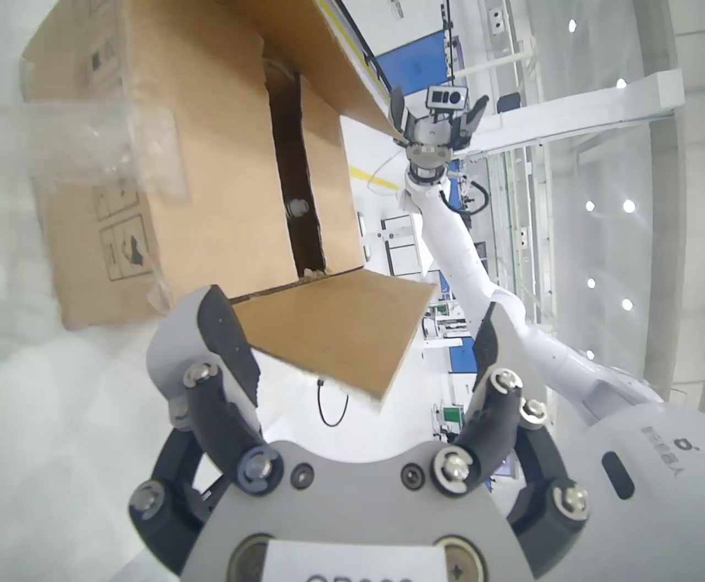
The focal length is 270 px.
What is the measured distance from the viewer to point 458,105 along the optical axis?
415 mm

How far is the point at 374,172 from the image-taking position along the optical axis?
3191 millimetres

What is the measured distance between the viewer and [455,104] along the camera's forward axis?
1.361 ft

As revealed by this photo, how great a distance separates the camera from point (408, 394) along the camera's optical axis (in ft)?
12.388

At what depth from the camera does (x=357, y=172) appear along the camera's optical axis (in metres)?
2.733

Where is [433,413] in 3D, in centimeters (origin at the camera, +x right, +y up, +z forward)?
(143.1, -237.0, 505.9)

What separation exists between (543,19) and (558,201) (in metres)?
3.376

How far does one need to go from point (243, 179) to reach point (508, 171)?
7290 millimetres

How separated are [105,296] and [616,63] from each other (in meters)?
6.335

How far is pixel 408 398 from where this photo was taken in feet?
12.225

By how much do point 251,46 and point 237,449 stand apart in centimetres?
28.5

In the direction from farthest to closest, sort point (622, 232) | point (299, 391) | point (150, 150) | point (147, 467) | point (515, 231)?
point (515, 231), point (622, 232), point (299, 391), point (147, 467), point (150, 150)

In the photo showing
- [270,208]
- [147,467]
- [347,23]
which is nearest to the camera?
[270,208]

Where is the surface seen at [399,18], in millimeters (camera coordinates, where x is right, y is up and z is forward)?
(407, 2895, 2620)

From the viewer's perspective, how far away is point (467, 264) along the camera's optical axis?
1.787ft

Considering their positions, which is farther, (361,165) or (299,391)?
(361,165)

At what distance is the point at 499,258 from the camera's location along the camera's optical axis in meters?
6.655

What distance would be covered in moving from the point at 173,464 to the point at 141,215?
0.424 feet

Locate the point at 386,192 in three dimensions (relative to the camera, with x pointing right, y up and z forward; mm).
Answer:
(377, 1361, 3638)

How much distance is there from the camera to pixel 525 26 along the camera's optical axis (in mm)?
4371

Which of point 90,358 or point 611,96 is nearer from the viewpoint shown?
point 90,358

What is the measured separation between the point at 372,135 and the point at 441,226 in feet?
10.884

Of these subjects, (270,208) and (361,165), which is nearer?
(270,208)
